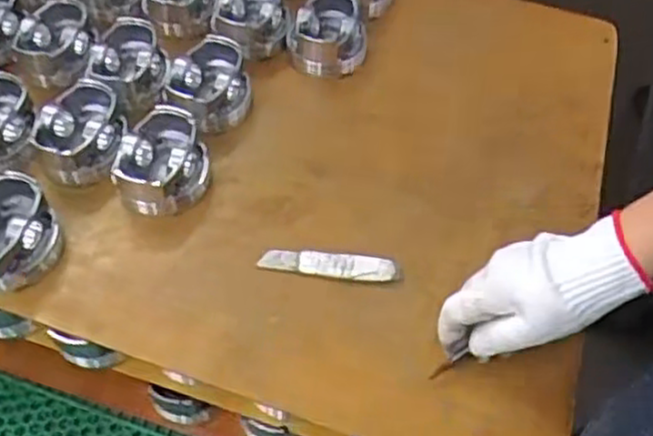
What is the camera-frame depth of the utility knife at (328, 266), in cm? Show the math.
Edges: (259, 258), (398, 272)
Actual size across the view: about 11.3 cm
Size in pixels = sqrt((398 - 259)^2 + (272 - 258)^2) = 140 px
Focal length: about 720 px
Depth = focal length * actual size / size in pixels = 720 * 11.3 / 140 = 58.1 cm
